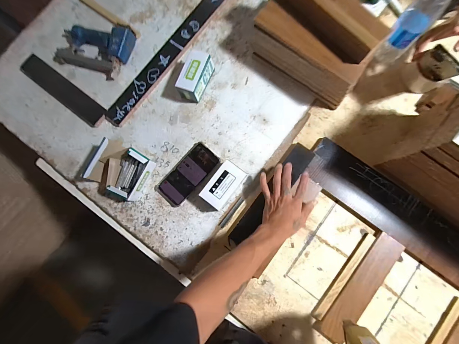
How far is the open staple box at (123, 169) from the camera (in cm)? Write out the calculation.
Edge pixels: (92, 155), (147, 188)
Real span across the line of sight ~ 15.8 cm
Apparent span = sqrt((147 - 92)**2 + (188 - 155)**2) = 64 px
Focal length ~ 220 px
Distance from the camera = focal length * real span / apparent span = 220 * 15.8 / 64 = 54.3 cm
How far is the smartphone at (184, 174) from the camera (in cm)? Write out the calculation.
Edge pixels: (210, 150), (165, 198)
Real span across the line of sight ~ 16.9 cm
Apparent span = sqrt((210 - 165)**2 + (198 - 150)**2) = 66 px
Distance from the camera = focal length * real span / apparent span = 220 * 16.9 / 66 = 56.3 cm
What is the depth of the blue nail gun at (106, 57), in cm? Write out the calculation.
Edge pixels: (55, 52), (132, 52)
Real span across the line of sight ~ 21.3 cm
Apparent span = 132 - 55 = 77 px
Distance from the camera = focal length * real span / apparent span = 220 * 21.3 / 77 = 60.9 cm
